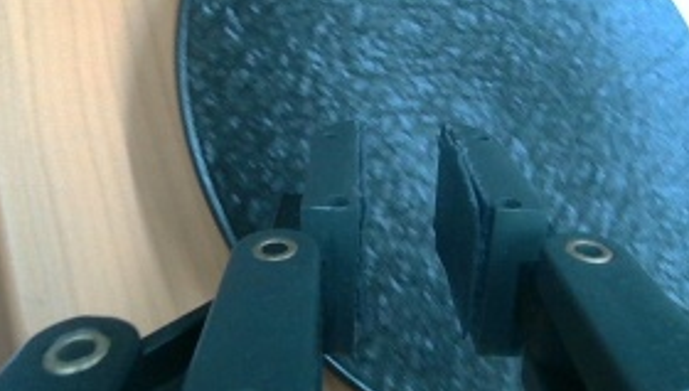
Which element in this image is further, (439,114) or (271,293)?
(439,114)

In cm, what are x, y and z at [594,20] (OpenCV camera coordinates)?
(9.7, -6.8, 20.0)

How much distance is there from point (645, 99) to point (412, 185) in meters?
0.111

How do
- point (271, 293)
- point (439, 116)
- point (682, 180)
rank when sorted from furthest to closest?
point (682, 180), point (439, 116), point (271, 293)

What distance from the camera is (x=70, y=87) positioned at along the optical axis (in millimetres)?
136

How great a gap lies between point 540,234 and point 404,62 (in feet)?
0.338

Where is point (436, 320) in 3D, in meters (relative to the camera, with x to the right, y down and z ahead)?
(0.024, 0.032, 0.139)

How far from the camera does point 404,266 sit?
14.0cm

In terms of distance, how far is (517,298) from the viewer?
8.0 cm

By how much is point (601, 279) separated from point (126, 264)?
0.106m

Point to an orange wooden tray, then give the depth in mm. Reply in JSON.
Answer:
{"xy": [23, 45], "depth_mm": 134}

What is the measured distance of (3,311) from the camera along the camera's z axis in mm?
119

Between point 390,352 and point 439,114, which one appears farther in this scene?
point 439,114

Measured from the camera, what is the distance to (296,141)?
14.2 centimetres

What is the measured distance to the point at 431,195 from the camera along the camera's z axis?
6.20 inches

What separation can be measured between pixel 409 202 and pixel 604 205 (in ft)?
0.252

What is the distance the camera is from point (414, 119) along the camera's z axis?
6.42 inches

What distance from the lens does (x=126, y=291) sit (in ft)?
0.425
